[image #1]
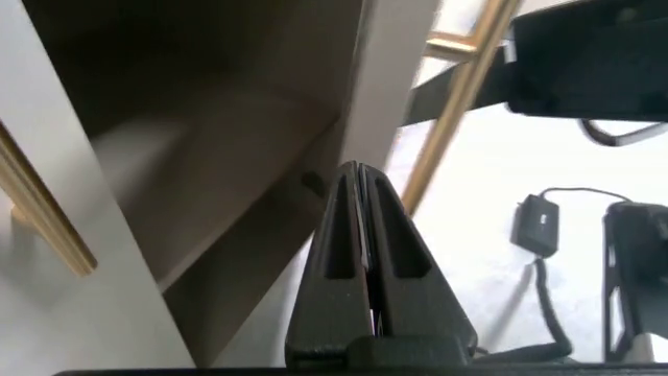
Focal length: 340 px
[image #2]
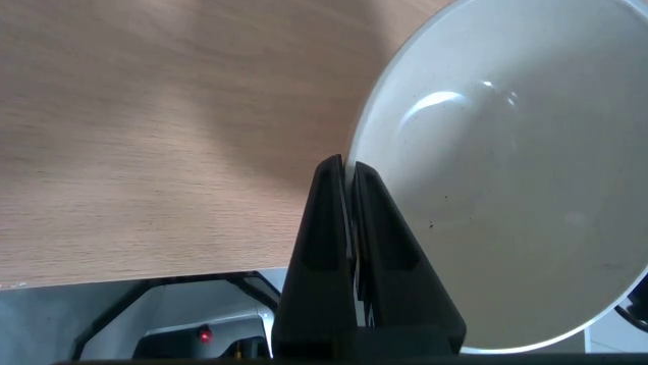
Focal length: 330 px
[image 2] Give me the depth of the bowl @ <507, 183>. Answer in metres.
0.164m
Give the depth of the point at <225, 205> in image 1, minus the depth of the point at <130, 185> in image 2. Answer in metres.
0.270m
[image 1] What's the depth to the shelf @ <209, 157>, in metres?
0.443m
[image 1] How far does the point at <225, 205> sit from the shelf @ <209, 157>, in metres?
0.085m
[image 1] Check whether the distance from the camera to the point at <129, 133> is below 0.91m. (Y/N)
Y
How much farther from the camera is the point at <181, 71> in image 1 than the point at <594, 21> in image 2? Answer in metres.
0.442m
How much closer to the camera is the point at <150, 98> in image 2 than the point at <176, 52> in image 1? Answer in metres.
0.475m
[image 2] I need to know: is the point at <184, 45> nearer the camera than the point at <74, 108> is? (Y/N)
N
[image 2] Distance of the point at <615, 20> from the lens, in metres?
0.124m
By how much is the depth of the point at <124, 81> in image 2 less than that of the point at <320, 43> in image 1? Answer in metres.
0.359m
